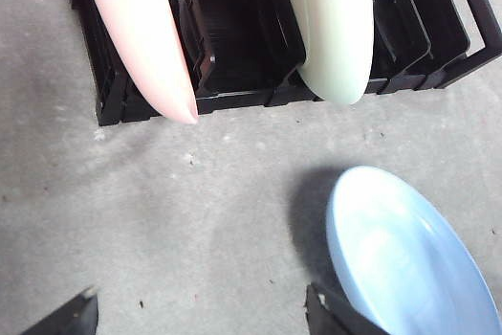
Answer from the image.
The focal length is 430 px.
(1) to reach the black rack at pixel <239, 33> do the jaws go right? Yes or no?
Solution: yes
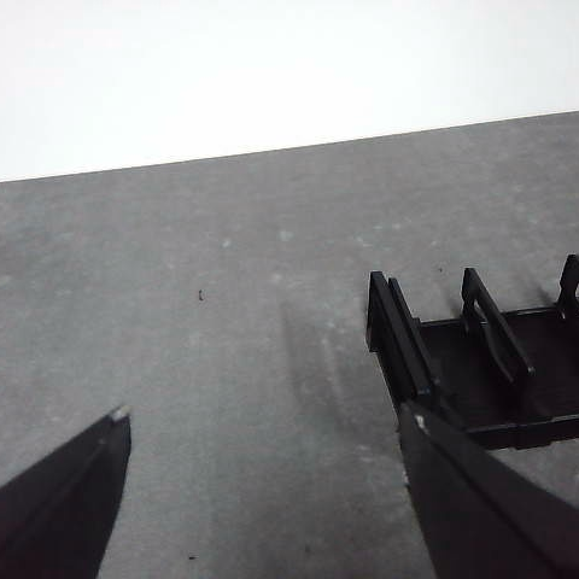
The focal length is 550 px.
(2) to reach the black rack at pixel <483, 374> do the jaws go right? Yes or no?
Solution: yes
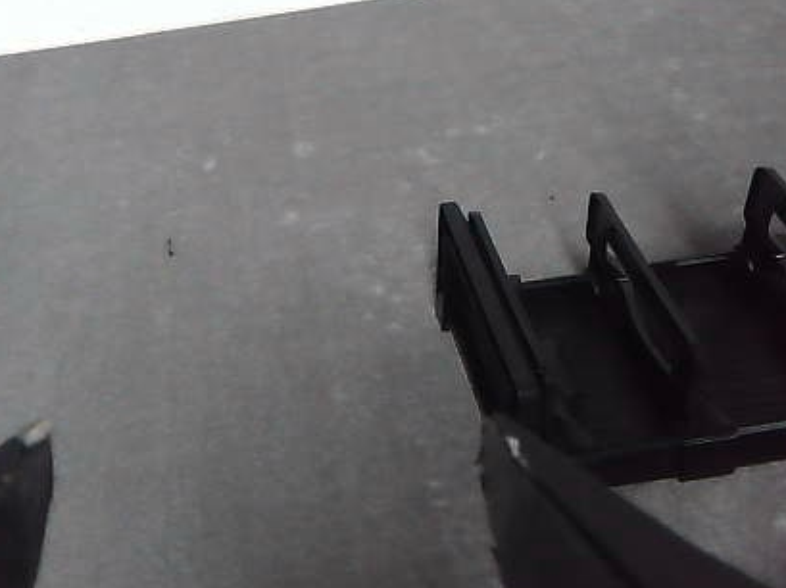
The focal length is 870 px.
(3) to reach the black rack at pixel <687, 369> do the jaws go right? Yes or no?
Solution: yes
